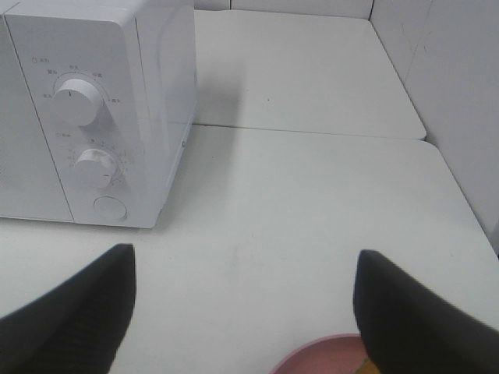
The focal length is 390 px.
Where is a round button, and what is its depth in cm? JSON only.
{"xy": [79, 101], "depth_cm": 32.1}
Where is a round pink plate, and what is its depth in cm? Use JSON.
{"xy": [337, 354], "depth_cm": 34.9}
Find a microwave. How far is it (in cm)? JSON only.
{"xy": [97, 73], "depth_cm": 32.1}
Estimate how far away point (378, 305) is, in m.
0.111
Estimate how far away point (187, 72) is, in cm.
54.1
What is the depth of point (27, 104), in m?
0.344
